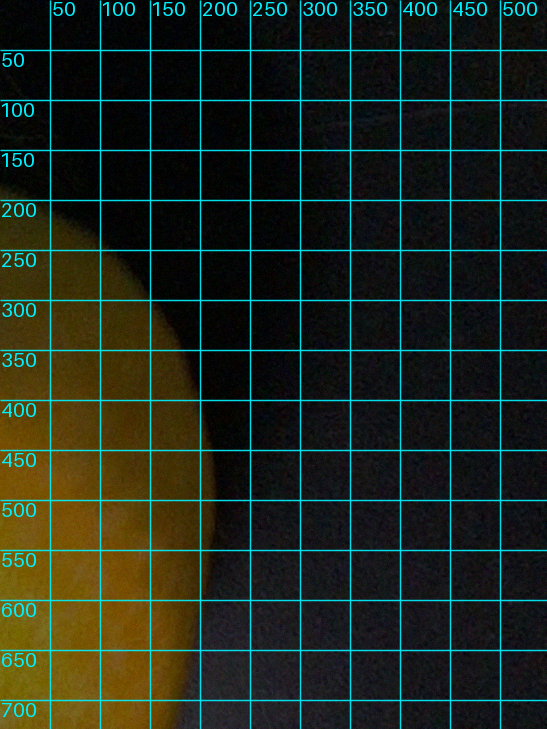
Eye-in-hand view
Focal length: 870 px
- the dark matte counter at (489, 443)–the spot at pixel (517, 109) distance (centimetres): 4.5
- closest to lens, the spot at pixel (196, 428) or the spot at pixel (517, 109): spot at pixel (196, 428)
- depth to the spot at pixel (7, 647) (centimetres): 6.6
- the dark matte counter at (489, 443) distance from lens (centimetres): 12.3
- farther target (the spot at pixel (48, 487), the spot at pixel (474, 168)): spot at pixel (474, 168)
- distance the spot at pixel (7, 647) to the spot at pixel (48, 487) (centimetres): 1.3
